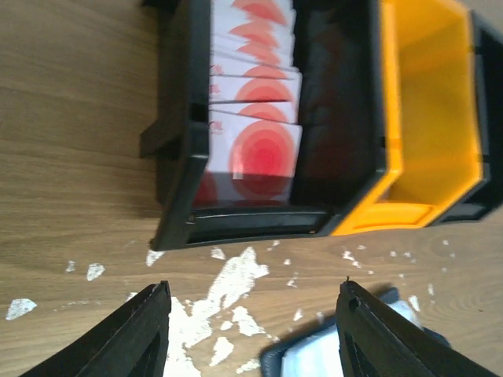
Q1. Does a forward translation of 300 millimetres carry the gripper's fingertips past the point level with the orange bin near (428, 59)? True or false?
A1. True.

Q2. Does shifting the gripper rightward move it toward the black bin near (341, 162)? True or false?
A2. True.

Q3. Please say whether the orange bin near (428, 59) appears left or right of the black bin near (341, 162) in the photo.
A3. Right.

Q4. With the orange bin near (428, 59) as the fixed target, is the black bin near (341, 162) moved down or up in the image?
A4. Up.

